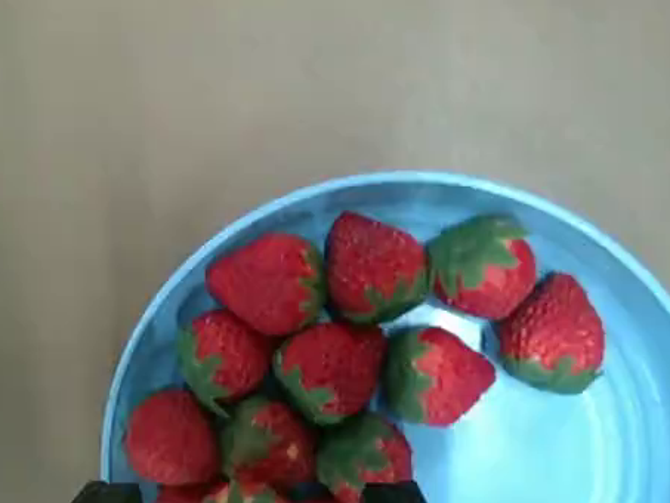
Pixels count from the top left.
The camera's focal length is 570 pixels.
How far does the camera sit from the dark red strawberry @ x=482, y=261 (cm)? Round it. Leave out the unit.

16

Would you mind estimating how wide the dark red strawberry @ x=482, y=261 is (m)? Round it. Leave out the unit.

0.03

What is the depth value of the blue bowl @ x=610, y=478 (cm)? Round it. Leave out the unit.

19

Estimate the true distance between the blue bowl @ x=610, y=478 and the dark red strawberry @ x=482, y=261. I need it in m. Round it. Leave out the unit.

0.09

